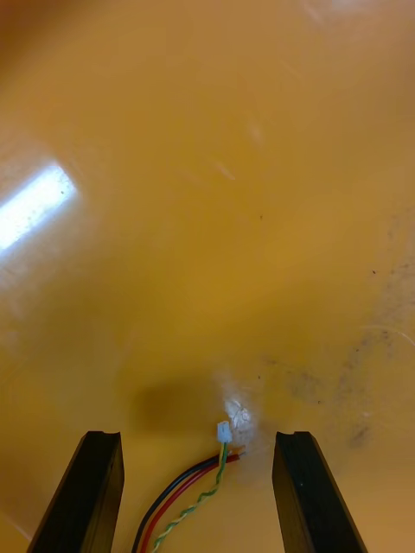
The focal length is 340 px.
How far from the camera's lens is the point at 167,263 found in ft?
0.32

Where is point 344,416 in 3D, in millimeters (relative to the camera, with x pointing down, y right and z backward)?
(46, 47, -111)

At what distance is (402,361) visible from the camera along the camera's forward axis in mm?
103

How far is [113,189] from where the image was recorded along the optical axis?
90mm

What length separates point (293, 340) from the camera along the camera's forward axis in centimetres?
10.3

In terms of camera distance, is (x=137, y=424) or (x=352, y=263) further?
(x=137, y=424)

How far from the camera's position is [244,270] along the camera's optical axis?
96 millimetres

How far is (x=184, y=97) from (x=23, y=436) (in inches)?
4.87

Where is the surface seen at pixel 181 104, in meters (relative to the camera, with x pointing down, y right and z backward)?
(-0.042, -0.005, -0.083)

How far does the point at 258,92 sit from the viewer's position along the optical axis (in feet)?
0.27

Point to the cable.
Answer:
(179, 491)

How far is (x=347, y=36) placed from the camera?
77 mm

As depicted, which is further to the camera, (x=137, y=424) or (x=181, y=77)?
(x=137, y=424)

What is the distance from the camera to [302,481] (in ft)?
0.28

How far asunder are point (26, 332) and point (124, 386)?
0.116 feet

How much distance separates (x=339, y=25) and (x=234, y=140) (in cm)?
3.3
